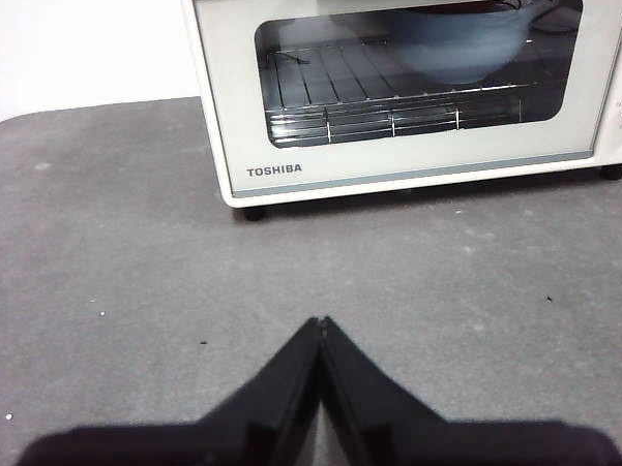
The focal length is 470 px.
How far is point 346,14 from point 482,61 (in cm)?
10.2

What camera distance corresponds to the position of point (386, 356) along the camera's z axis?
10.34 inches

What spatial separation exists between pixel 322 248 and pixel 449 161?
12.0 centimetres

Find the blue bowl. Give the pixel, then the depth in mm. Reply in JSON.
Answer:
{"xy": [454, 39], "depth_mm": 318}

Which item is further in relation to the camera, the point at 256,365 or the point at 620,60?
the point at 620,60

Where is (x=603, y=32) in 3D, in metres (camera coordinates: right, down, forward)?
(0.200, -0.137, 0.319)

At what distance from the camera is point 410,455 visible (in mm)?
52

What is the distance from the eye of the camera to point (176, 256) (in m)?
0.358

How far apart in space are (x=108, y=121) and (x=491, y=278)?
0.533m

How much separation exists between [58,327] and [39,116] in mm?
480

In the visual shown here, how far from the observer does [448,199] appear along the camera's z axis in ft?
1.307

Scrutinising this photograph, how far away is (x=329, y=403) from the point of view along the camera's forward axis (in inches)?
4.16

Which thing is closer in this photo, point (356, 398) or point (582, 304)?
point (356, 398)

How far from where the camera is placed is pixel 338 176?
36.1 cm

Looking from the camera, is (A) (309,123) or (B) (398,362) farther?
(A) (309,123)

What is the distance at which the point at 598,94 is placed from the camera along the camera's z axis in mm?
344

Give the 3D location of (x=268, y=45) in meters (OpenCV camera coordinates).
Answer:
(-0.027, -0.121, 0.307)

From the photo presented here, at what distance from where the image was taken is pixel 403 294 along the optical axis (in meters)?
0.304
